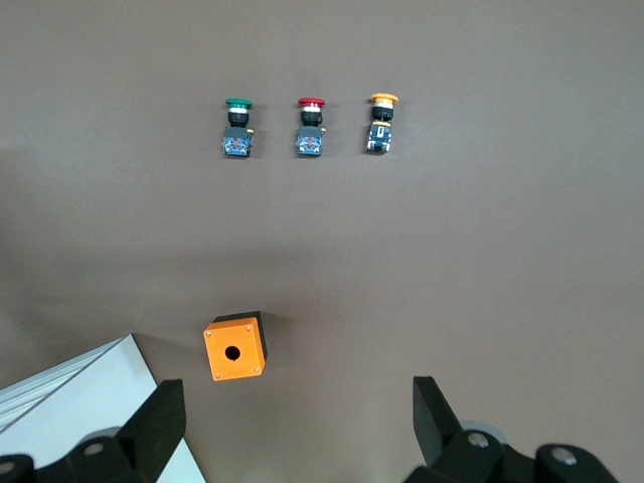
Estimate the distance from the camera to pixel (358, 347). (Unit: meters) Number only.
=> 0.62
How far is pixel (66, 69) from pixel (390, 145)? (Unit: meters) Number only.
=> 0.49
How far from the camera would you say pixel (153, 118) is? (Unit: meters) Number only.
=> 0.57
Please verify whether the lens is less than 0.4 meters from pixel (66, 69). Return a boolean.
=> False
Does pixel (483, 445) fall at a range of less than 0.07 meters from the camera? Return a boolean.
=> False
